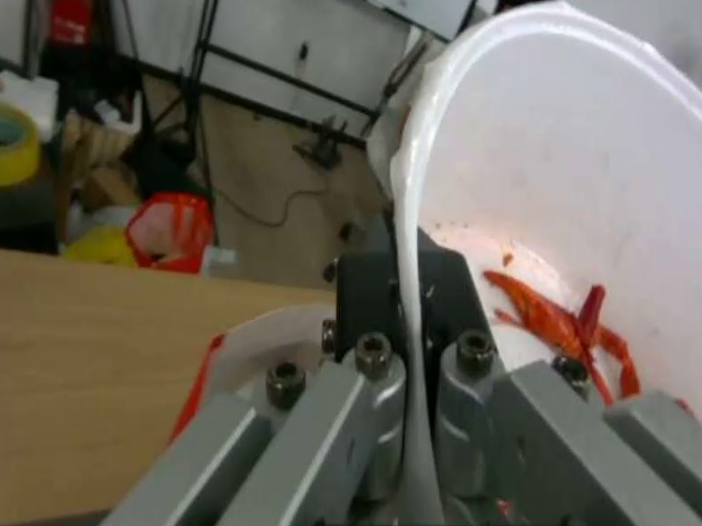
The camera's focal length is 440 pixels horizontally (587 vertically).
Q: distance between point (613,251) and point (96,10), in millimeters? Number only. 2590
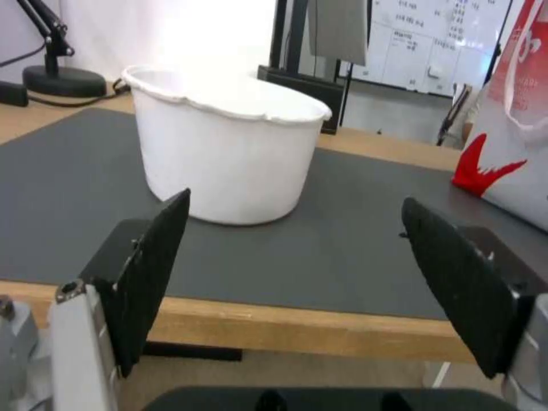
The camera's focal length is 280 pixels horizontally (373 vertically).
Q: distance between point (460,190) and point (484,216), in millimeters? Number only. 93
